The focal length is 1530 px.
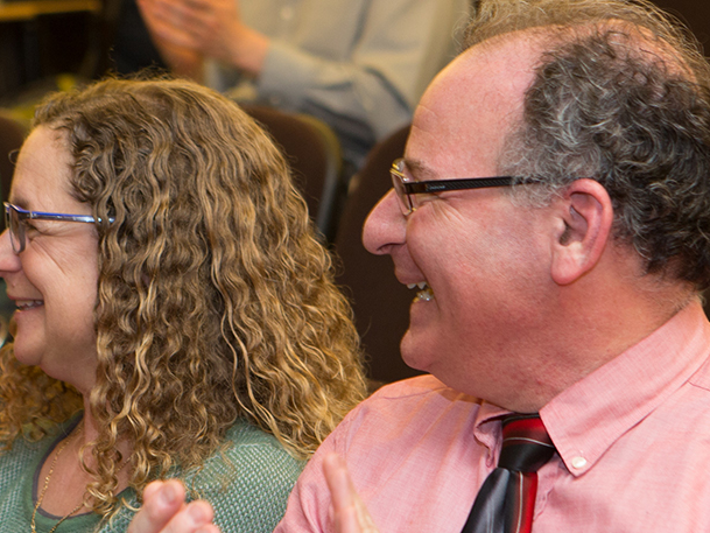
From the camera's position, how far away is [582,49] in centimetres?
119

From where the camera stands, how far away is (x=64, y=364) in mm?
1421

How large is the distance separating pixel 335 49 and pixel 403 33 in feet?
0.53

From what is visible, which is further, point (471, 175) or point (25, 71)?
point (25, 71)

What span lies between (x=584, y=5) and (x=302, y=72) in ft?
5.26

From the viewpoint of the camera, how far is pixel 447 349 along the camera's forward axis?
1.22 m

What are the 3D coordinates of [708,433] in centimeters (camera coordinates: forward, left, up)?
(114, -26, -12)

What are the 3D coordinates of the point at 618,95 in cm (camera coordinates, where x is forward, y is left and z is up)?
(118, -20, 13)

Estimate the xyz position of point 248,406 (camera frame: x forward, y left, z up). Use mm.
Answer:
(1399, 97, -128)

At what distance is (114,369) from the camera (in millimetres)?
1355

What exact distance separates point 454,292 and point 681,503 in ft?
0.77

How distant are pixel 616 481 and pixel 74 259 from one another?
544 mm

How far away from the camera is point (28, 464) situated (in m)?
1.50

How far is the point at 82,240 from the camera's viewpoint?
1.40 metres

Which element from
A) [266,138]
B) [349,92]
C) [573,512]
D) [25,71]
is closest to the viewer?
[573,512]

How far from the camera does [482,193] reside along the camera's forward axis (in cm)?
119

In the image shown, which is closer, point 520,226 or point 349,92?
point 520,226

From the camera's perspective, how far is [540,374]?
3.95ft

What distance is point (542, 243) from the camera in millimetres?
1179

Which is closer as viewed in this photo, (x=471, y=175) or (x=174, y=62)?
(x=471, y=175)

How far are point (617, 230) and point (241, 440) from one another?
413mm

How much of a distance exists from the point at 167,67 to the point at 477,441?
7.88 feet

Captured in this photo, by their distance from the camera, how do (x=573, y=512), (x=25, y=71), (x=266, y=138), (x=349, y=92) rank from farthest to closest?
(x=25, y=71) → (x=349, y=92) → (x=266, y=138) → (x=573, y=512)
